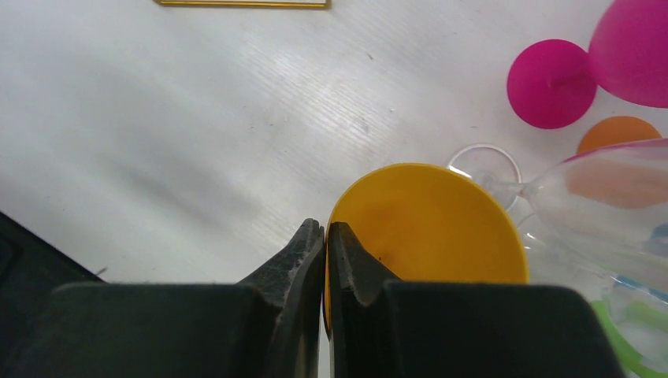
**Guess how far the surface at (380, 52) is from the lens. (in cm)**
Approximately 28.8 centimetres.

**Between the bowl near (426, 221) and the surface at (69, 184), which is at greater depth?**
The surface at (69, 184) is further.

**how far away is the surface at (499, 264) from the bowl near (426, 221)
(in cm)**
Just about 3.2 centimetres.

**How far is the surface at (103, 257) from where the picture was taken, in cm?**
Depth: 30.7 centimetres.

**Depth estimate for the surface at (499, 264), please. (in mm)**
Its depth is about 134 millimetres.

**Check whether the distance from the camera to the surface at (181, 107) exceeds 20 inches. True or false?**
False.

